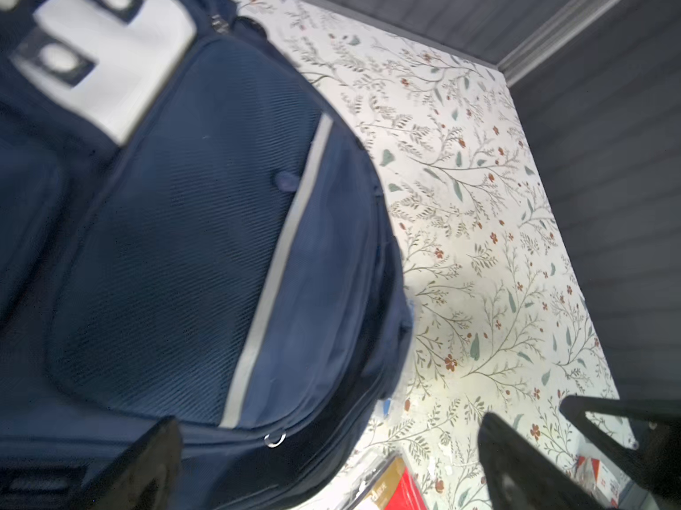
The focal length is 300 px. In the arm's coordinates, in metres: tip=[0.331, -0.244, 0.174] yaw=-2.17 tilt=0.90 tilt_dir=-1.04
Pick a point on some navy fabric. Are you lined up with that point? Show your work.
Navy fabric: at (84, 268)
Where the gripper would land if lowered straight down: (244, 403)
Gap right in the picture ≈ -0.085 m
Gap up in the picture ≈ 0.062 m
Picture right, in the arm's axes = (cos(yaw), sin(yaw)) = (cos(-2.17), sin(-2.17)) = (-0.564, -0.826)
Picture up, in the arm's axes = (-sin(yaw), cos(yaw)) = (0.826, -0.564)
Move = gap right * picture right + gap up * picture up = -0.085 * (-0.564, -0.826) + 0.062 * (0.826, -0.564) = (0.099, 0.035) m
Target = tip + move = (0.331, -0.244) + (0.099, 0.035) = (0.430, -0.209) m
Length of the move = sqrt(0.099^2 + 0.035^2) = 0.105 m
Lined up (within 0.02 m)? 0.105 >= 0.02, so no
